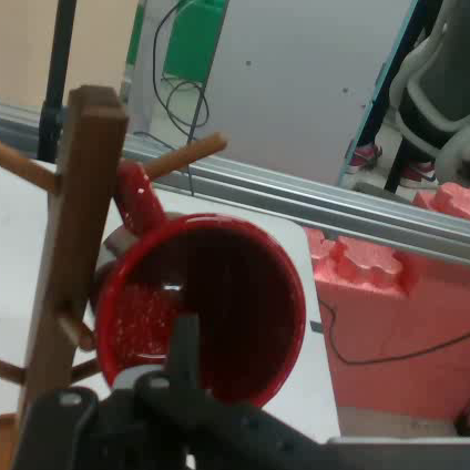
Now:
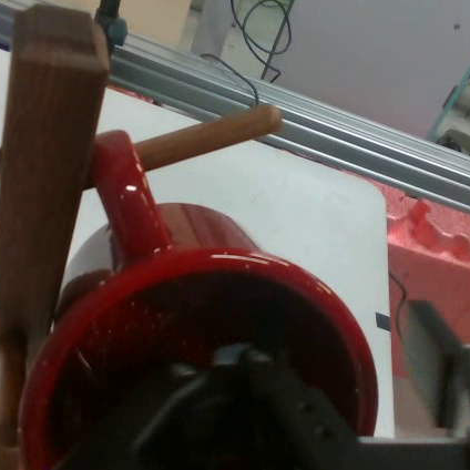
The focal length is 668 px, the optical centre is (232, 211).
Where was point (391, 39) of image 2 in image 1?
[294, 105]
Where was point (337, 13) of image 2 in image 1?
[245, 88]
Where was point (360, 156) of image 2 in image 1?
[281, 205]
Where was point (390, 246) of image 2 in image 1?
[318, 283]
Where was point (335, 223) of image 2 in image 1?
hidden
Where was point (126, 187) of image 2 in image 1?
[138, 191]
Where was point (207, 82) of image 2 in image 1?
[142, 155]
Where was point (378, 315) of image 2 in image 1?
[312, 322]
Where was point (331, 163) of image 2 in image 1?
[258, 213]
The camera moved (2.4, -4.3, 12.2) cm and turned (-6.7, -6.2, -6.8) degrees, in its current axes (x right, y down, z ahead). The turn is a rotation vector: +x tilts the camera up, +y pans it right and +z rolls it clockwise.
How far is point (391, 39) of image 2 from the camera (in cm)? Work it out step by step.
In image 1: (294, 105)
Lens distortion: small
Without the rotation = (294, 105) rotated by (6.7, 6.2, 6.8) degrees = (388, 33)
Parallax in y = 33 - 39 = -6 px, too small to triangulate
Depth by eye ~ 104.4 cm
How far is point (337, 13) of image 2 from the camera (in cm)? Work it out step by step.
In image 1: (245, 88)
Lens distortion: small
Without the rotation = (245, 88) rotated by (6.7, 6.2, 6.8) degrees = (339, 11)
Parallax in x = 339 - 337 = 2 px, too small to triangulate
Depth by eye ~ 102.9 cm
